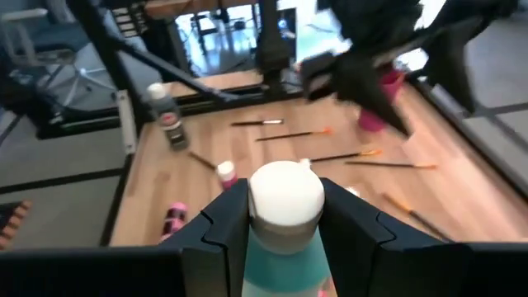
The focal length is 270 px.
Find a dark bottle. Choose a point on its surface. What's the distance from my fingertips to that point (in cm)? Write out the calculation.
Where the fingertips would meet: pixel (288, 192), depth ≈ 10.9 cm
Dark bottle: pixel (163, 106), depth ≈ 54.1 cm
Ahead = object depth − fingertip depth = 54.1 − 10.9 = 43.2 cm
Right of the fingertips ≈ -21.0 cm
Down from the fingertips ≈ -10.0 cm
Total distance = √(ahead² + right² + down²) = √(43.2² + (-21.0)² + (-10.0)²) = 49.1 cm
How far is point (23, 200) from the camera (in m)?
1.667
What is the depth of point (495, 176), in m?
0.492
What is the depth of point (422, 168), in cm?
52.2
